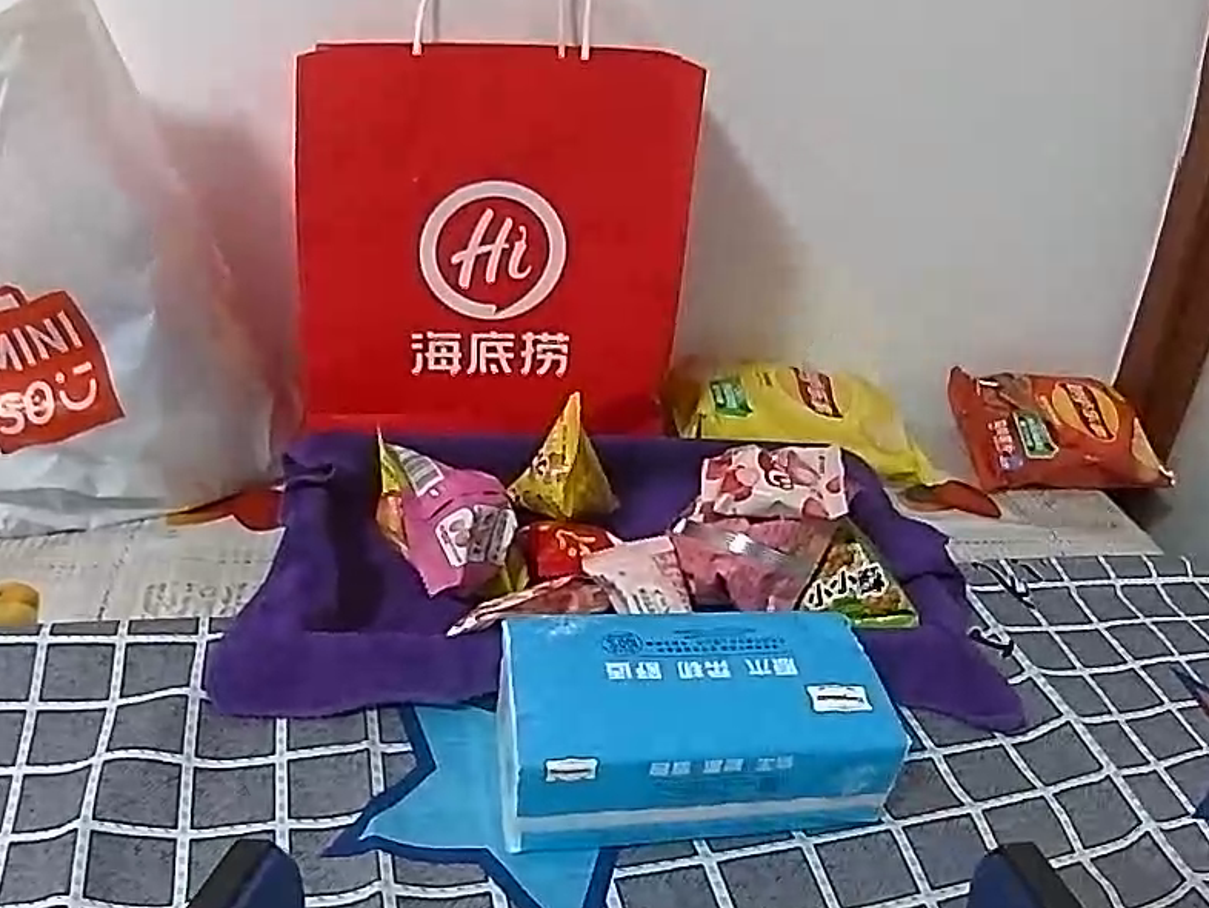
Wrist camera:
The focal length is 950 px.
Q1. Between the white plastic shopping bag at pixel (33, 294) and the blue tissue pack at pixel (691, 725), which is tinier in actual size?
A1. the blue tissue pack

Q2. From the viewpoint of the camera, is the white plastic shopping bag at pixel (33, 294) to the right or left of the yellow chip bag at pixel (759, 399)?
A2. left

Q3. Looking from the white plastic shopping bag at pixel (33, 294) in the image, is the blue tissue pack at pixel (691, 725) up or down?
A3. down

Q4. Does the purple cloth-lined tray at pixel (340, 628) need moving right or left to be centred horizontally in the frame?
A4. right

Q5. In image coordinates, must the yellow chip bag at pixel (759, 399) move up or down to reach the red paper bag at pixel (485, 197)?
A5. up

